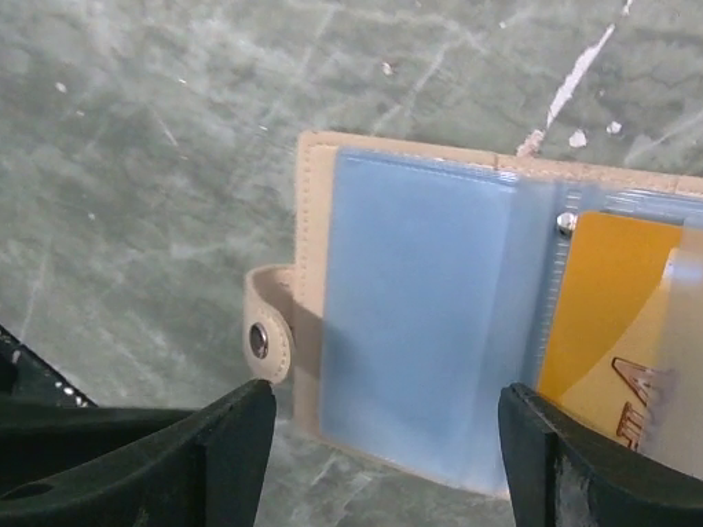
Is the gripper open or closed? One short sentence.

The gripper is open.

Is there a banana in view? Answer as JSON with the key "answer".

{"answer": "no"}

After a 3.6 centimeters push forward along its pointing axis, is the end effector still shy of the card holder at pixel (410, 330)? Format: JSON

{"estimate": false}

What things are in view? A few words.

Card holder, orange-gold card, gripper fingers, green marbled surface

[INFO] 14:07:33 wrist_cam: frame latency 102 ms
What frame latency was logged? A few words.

102 ms

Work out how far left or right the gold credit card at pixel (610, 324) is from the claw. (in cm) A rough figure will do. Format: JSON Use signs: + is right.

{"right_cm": 5}

